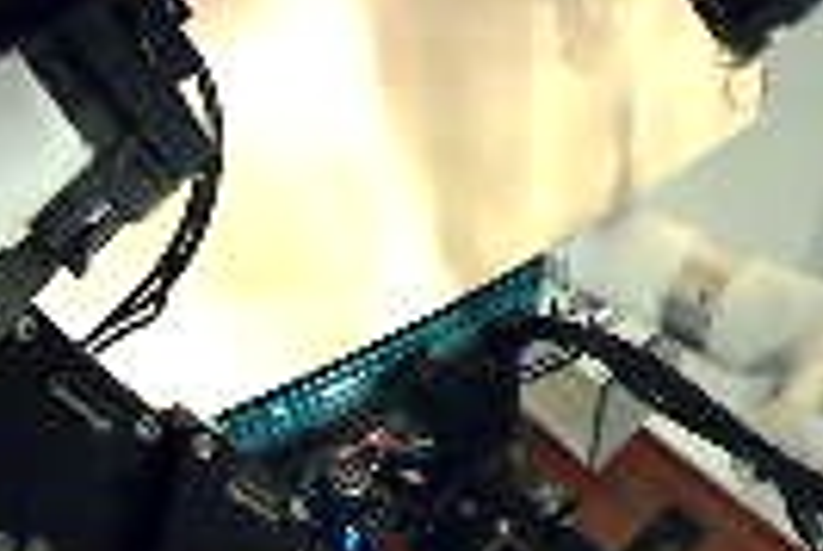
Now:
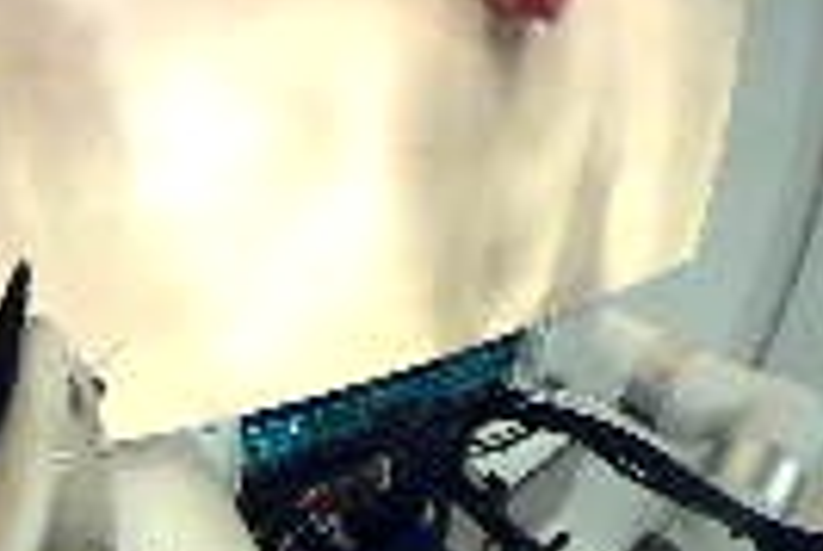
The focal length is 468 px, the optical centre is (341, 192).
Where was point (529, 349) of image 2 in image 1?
[553, 273]
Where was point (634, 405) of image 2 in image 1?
[679, 329]
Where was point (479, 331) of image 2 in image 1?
[454, 285]
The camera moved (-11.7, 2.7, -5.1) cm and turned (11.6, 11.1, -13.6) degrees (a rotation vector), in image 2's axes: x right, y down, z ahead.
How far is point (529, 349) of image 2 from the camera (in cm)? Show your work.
Match in image 1: (553, 273)
Lens distortion: too large to triangulate
Estimated depth ~ 48.4 cm
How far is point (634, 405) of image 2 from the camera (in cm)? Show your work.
Match in image 1: (679, 329)
Lens distortion: too large to triangulate
Estimated depth ~ 38.4 cm
